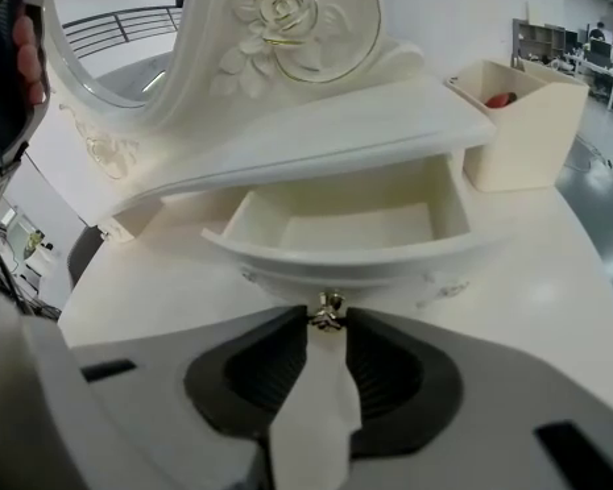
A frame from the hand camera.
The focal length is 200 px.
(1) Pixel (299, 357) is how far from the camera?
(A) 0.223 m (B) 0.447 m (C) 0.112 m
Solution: C
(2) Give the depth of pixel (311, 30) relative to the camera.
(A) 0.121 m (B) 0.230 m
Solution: A
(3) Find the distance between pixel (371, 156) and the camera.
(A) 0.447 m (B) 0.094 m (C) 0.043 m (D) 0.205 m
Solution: B
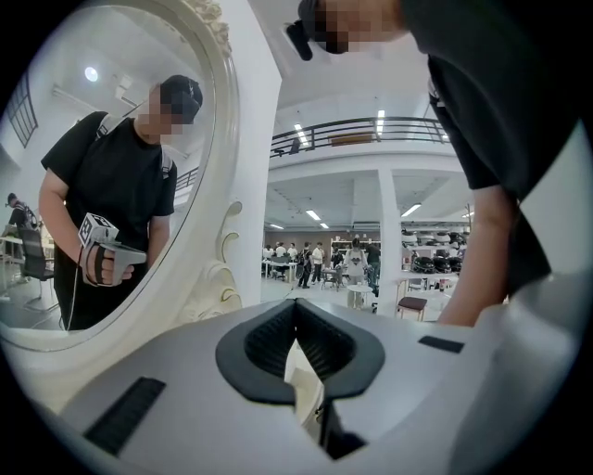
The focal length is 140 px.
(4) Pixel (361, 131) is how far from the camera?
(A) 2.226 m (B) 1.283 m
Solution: A
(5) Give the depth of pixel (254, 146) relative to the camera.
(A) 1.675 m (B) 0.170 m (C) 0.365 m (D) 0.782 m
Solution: C
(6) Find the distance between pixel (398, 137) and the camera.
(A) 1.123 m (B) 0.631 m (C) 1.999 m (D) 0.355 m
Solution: C
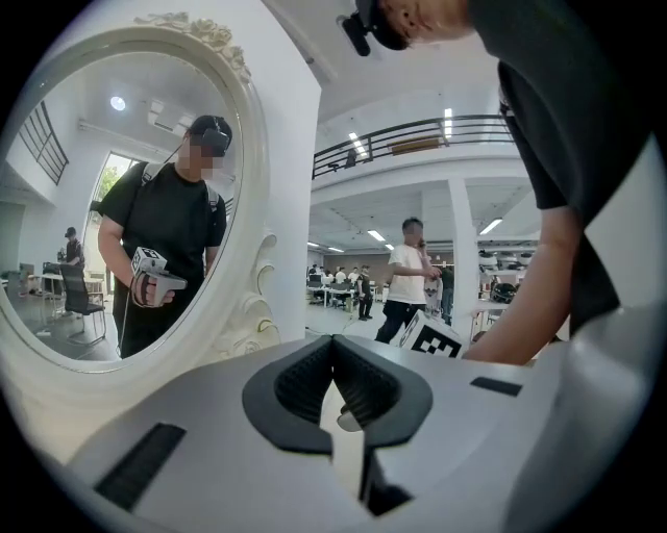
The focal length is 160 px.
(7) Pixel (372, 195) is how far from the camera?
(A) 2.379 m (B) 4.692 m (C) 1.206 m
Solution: A
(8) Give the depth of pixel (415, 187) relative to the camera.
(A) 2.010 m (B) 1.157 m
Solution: A
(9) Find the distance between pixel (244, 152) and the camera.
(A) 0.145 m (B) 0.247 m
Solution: B
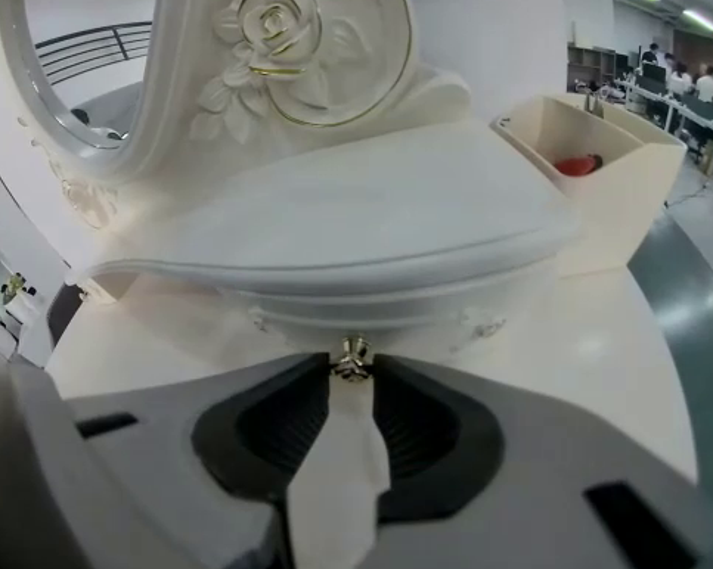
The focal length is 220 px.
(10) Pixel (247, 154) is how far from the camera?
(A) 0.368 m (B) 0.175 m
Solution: B
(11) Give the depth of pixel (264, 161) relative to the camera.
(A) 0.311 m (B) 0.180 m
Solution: B
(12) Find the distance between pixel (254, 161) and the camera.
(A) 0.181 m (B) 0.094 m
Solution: A
